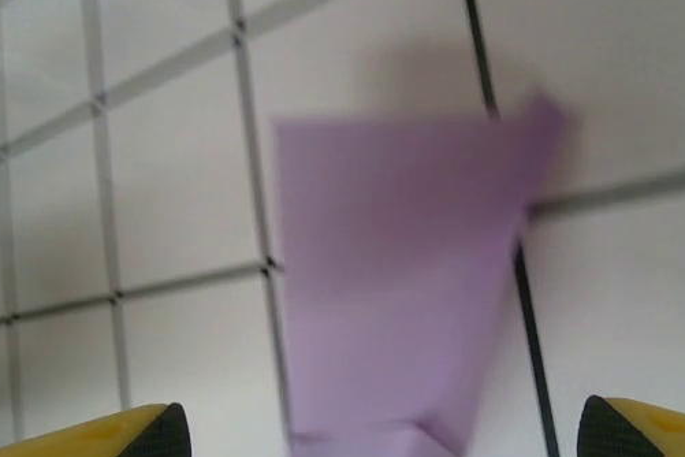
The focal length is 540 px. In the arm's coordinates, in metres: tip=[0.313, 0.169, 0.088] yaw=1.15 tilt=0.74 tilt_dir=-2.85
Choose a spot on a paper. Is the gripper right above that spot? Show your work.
Paper: pixel (404, 211)
Where the gripper would land: (521, 357)
Offset right in the image ≈ -0.038 m
Offset up in the image ≈ 0.048 m
Image right, in the arm's axes = (cos(yaw), sin(yaw)) = (cos(1.15), sin(1.15)) = (0.408, 0.913)
Image up, in the arm's axes = (-sin(yaw), cos(yaw)) = (-0.913, 0.408)
Move = offset right × image right + offset up × image up = -0.038 × (0.408, 0.913) + 0.048 × (-0.913, 0.408) = (-0.059, -0.015) m
Goal = tip + move = (0.313, 0.169) + (-0.059, -0.015) = (0.254, 0.154) m
Length of the move = √((-0.059)² + (-0.015)²) = 0.061 m
Lined up (within 0.02 m)? 0.061 ≥ 0.02, so no
